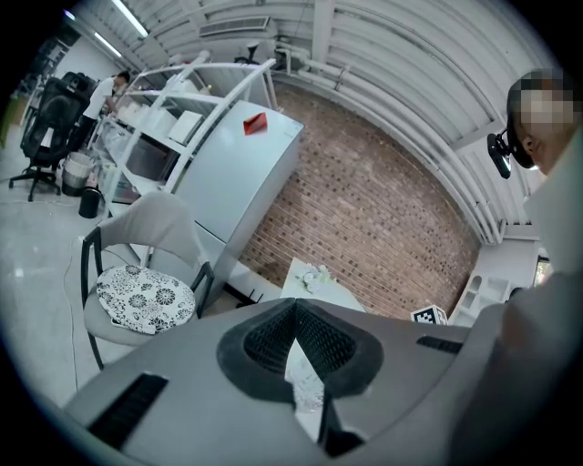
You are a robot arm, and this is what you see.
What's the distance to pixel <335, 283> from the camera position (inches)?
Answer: 44 inches
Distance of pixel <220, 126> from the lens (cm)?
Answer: 71 centimeters
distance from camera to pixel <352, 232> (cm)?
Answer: 134 centimeters
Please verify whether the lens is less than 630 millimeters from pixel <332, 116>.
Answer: no
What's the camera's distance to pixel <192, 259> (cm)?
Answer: 57 centimeters
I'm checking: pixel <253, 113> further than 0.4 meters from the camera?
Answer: yes
